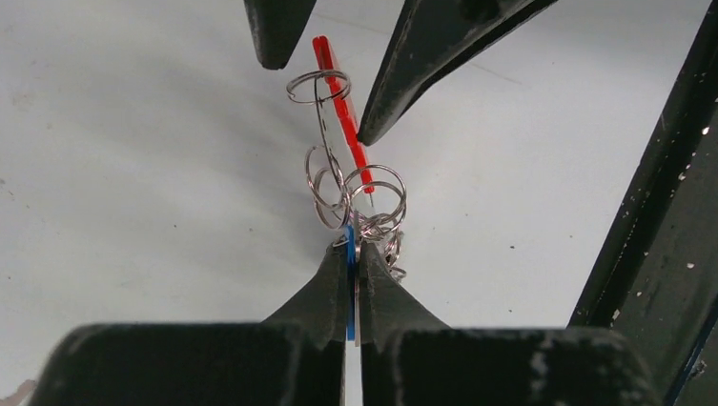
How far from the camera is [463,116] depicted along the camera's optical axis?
0.277 metres

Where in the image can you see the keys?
(350,285)

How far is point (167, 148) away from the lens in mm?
294

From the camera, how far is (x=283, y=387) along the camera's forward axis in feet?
0.108

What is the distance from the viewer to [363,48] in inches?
10.85

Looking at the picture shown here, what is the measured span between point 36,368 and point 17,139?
18.0cm

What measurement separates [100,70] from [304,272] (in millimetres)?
205

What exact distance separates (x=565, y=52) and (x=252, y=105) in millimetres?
214

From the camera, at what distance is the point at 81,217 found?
0.306m

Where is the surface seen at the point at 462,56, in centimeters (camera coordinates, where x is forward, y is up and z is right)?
(13.4, 4.8, 3.4)

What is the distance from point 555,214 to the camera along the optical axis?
0.922 feet

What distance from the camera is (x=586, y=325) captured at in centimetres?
29.3

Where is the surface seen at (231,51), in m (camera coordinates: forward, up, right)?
(0.282, 0.104, -0.088)

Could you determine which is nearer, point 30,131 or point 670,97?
point 670,97

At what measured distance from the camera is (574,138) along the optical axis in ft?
0.898

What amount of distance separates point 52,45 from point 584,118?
37.5cm

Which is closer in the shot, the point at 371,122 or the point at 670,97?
the point at 371,122
